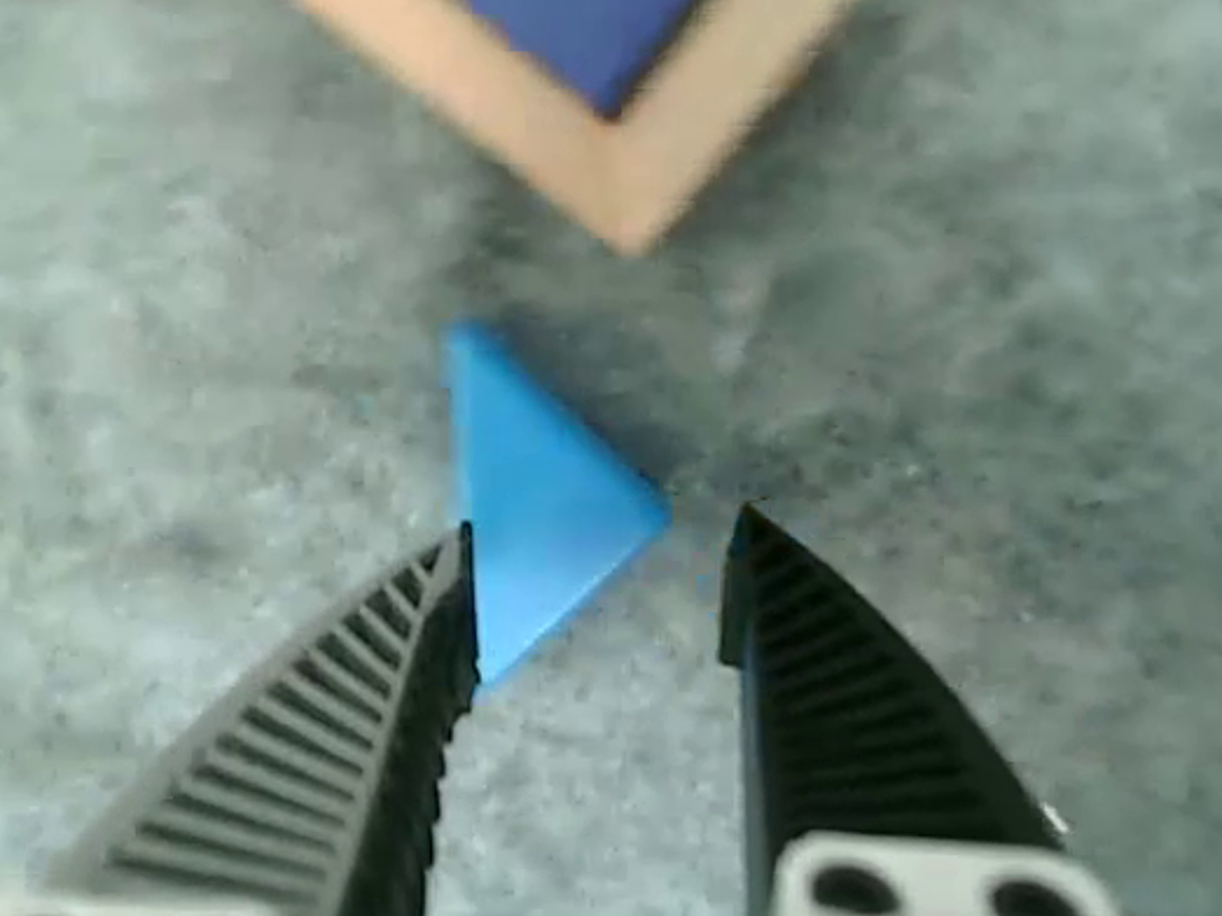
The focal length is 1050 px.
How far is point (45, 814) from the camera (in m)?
0.159
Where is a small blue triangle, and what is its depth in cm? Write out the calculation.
Location: (538, 508)
Edges: (459, 507), (649, 481)
Span in pixels = sqrt((649 - 459)**2 + (507 - 481)**2) = 192 px
True span ~ 2.3 cm
Depth = focal length * true span / span in pixels = 1050 * 2.3 / 192 = 12.6 cm
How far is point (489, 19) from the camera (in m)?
0.113
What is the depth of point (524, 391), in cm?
12.6
